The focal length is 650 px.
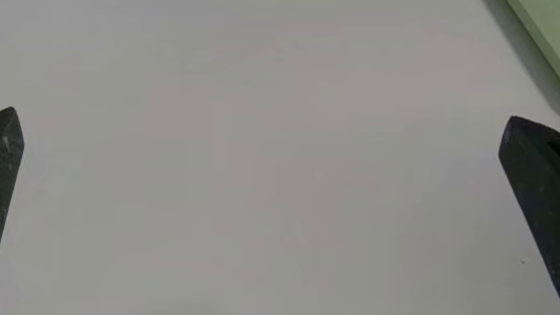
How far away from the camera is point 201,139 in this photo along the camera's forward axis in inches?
12.01

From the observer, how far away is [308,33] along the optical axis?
0.367m

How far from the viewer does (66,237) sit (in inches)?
10.31

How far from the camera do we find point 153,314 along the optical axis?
24.1 cm

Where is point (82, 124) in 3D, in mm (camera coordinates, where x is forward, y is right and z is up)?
(308, -97, 16)

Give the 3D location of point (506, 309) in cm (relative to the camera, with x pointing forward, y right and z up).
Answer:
(25.3, 8.4, -5.7)

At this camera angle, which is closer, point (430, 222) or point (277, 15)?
point (430, 222)

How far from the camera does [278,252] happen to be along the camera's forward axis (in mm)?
264

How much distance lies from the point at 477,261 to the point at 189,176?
125 mm

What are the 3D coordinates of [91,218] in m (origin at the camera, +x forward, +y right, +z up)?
(0.269, -0.081, -0.026)

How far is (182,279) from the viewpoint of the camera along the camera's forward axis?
0.828 feet

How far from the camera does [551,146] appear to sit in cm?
11.5

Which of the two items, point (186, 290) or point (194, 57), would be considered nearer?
point (186, 290)

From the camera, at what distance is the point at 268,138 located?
30.8 centimetres

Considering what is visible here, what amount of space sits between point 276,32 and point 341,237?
0.142 metres

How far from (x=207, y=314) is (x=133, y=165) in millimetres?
84

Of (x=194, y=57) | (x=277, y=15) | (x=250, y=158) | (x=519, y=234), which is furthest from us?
(x=277, y=15)

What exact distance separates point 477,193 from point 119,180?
15.7cm

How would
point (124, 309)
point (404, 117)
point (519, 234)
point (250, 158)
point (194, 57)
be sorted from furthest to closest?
point (194, 57)
point (404, 117)
point (250, 158)
point (519, 234)
point (124, 309)

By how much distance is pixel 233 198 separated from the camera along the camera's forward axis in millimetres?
282

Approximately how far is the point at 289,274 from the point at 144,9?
197mm

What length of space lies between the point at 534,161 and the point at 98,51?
27.7cm

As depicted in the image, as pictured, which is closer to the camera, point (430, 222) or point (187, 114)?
point (430, 222)
